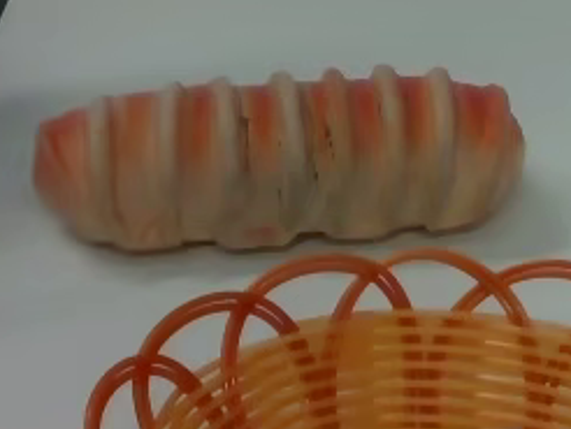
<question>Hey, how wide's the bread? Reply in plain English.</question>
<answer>It's about 5 cm across.</answer>
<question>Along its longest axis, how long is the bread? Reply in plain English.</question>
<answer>Probably 15 cm.</answer>
